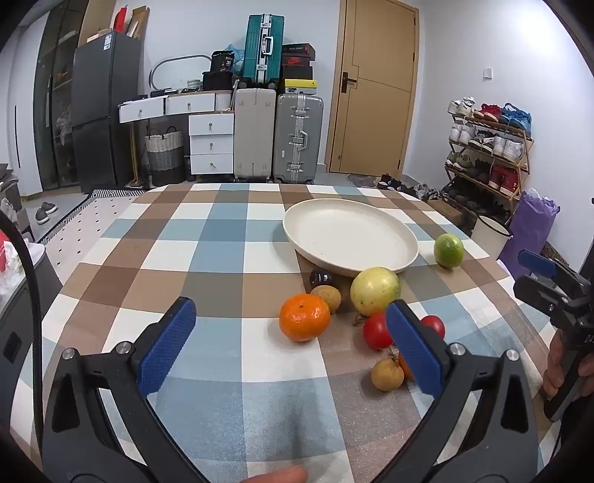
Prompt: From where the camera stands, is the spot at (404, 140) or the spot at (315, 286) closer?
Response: The spot at (315, 286)

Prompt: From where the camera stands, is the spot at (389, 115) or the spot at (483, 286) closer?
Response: The spot at (483, 286)

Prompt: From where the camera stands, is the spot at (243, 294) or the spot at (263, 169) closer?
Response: The spot at (243, 294)

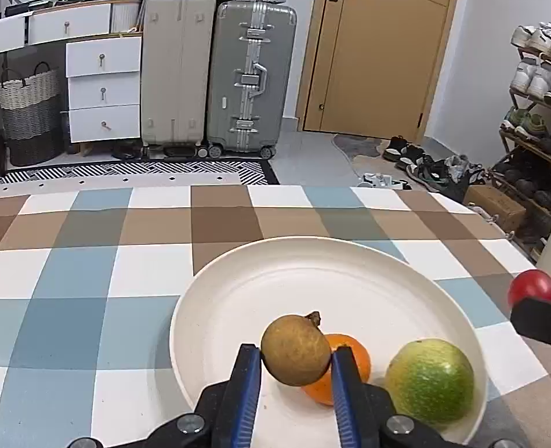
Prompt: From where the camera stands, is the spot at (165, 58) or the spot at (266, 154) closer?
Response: The spot at (165, 58)

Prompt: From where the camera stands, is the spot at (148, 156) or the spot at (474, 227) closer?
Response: The spot at (474, 227)

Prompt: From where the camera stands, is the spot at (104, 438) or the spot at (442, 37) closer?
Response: The spot at (104, 438)

